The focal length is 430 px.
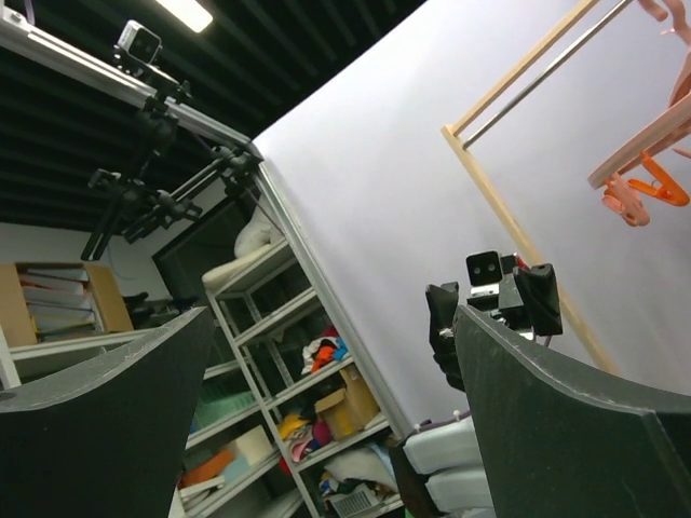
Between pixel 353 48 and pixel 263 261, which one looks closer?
pixel 263 261

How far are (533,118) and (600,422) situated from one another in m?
0.852

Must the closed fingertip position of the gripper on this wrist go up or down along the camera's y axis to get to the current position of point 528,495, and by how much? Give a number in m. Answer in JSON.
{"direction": "down", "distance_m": 0.030}

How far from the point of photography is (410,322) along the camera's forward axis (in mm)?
888

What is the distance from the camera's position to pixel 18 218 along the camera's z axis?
3.078 m

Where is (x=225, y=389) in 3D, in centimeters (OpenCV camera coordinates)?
(-67.5, 69.9, 231.2)

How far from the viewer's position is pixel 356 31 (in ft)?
11.177

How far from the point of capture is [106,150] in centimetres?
316.8

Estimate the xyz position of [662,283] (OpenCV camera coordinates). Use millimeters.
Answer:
(531, 37, 709)

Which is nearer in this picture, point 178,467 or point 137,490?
point 137,490

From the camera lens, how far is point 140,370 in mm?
99

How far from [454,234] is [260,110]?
3164 millimetres

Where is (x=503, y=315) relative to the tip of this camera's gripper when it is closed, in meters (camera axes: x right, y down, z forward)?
(0.176, 0.040, 0.315)

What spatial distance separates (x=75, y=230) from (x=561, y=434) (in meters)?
4.144

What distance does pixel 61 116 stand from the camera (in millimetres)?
2705

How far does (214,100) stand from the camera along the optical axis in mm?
3232

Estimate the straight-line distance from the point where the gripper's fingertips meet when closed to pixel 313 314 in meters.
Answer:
2.206

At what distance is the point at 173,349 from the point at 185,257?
3787 millimetres

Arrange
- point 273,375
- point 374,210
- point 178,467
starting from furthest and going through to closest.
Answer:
point 273,375 → point 374,210 → point 178,467

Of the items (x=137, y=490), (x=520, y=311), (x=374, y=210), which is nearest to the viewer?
(x=137, y=490)

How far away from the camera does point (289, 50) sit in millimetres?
3177

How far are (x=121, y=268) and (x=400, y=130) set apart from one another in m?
3.035

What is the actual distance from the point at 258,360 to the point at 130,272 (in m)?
1.612

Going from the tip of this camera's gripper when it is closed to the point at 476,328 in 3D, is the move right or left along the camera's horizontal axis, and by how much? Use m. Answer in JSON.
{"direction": "right", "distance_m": 0.044}

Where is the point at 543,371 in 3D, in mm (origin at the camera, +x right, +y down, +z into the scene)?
(40, 23, 86)

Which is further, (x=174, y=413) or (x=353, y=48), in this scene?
(x=353, y=48)

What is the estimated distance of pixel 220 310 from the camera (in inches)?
90.23
